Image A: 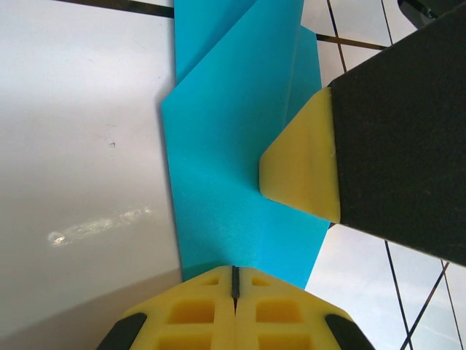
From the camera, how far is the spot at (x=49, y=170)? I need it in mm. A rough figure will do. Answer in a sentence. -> I'd say 71 millimeters.
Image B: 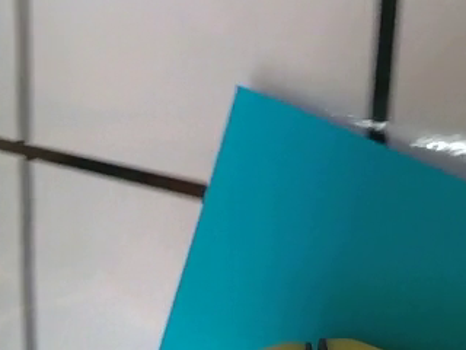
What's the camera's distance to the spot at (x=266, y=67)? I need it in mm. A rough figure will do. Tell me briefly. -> Estimated at 105 millimeters.
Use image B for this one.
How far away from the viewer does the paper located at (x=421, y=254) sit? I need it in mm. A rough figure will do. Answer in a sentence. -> It's roughly 84 millimeters from the lens.
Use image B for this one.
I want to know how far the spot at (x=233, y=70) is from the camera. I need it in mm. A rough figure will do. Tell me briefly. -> 110 millimeters.
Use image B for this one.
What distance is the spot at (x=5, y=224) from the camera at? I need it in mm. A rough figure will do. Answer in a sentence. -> The camera is 168 millimeters from the spot at (x=5, y=224).
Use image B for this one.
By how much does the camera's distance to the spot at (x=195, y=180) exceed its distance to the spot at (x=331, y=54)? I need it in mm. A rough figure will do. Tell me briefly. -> Close to 24 millimeters.
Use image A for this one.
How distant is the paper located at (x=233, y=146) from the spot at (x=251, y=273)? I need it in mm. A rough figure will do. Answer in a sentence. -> They're about 47 millimeters apart.
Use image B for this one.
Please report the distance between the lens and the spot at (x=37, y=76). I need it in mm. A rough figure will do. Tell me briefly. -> Looks like 150 millimeters.
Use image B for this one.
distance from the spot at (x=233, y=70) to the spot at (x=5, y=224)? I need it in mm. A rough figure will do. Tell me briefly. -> Best guess: 92 millimeters.
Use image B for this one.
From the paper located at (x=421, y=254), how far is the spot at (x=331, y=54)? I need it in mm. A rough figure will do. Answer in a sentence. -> That's roughly 36 millimeters.
